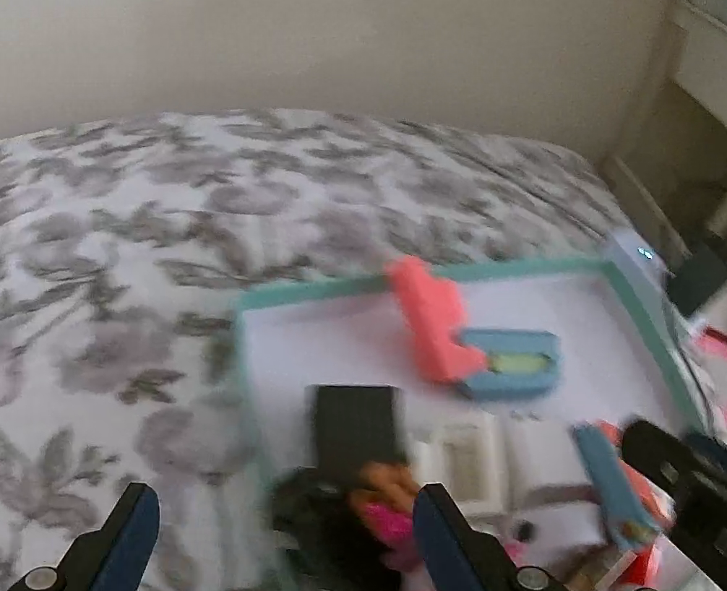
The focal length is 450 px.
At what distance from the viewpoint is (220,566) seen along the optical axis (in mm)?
165

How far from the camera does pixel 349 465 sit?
180mm

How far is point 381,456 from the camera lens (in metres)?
0.185

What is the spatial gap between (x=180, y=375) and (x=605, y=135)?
24.31 inches

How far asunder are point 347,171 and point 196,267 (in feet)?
0.530

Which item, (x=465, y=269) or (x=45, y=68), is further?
(x=45, y=68)

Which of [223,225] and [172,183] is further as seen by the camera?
[172,183]

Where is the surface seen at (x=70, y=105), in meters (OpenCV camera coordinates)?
(-0.310, -0.234, 0.389)

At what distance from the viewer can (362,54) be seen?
0.437 m

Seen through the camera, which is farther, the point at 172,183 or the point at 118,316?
the point at 172,183

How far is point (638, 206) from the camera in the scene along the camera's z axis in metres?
0.512

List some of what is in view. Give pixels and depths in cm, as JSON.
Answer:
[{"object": "doll", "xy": [393, 526], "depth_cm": 14.5}]

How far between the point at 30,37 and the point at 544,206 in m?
0.553

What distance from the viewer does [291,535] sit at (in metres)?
0.142

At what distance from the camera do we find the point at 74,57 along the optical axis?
0.354m

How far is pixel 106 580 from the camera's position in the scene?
6.0 centimetres

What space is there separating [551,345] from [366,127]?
0.286m

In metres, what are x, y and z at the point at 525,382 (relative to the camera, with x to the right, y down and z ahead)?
(0.095, 0.046, 0.241)
